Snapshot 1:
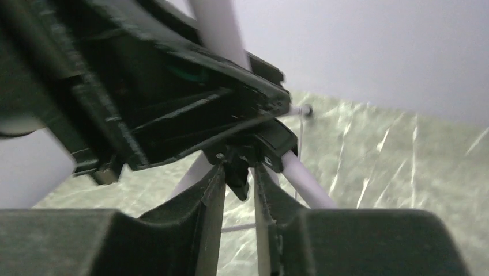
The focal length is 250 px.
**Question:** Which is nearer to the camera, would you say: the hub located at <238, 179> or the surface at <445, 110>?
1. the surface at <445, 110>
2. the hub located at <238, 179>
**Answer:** 2. the hub located at <238, 179>

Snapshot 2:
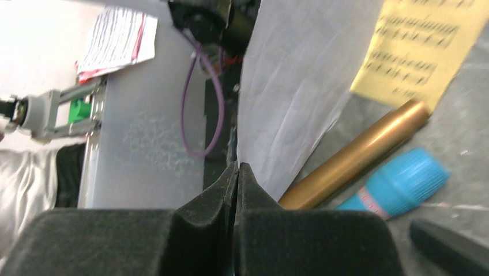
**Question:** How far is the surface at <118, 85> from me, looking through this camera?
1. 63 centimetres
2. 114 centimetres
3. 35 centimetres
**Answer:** 1. 63 centimetres

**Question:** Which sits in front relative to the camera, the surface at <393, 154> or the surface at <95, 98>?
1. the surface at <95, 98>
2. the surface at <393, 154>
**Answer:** 2. the surface at <393, 154>

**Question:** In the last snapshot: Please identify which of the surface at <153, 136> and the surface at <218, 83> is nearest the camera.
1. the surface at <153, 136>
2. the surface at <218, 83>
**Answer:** 2. the surface at <218, 83>

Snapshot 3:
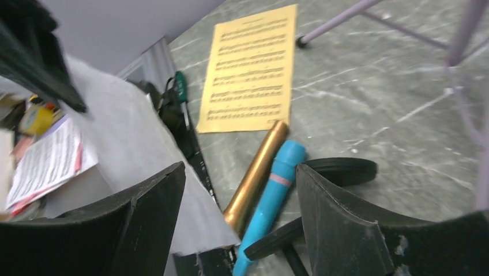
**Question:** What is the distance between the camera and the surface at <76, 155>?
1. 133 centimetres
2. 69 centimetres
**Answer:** 2. 69 centimetres

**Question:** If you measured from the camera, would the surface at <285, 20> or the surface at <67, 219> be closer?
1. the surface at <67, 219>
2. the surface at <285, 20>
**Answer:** 1. the surface at <67, 219>

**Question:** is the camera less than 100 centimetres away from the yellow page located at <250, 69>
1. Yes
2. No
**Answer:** 1. Yes

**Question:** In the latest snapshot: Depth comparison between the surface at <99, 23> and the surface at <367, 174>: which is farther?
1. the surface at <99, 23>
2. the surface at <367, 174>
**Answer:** 1. the surface at <99, 23>

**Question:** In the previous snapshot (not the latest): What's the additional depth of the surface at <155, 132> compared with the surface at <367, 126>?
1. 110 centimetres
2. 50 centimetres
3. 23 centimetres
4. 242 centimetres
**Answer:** 3. 23 centimetres

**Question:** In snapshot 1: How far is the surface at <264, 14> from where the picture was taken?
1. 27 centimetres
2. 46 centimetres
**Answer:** 2. 46 centimetres

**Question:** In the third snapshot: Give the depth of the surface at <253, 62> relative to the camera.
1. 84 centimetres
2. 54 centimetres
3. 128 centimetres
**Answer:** 2. 54 centimetres

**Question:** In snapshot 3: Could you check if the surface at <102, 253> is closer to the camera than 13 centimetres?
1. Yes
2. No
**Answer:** 1. Yes

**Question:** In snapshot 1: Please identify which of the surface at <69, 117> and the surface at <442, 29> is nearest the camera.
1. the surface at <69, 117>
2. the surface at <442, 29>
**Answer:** 1. the surface at <69, 117>

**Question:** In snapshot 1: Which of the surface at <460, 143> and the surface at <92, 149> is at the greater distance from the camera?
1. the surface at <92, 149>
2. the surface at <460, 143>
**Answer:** 2. the surface at <460, 143>

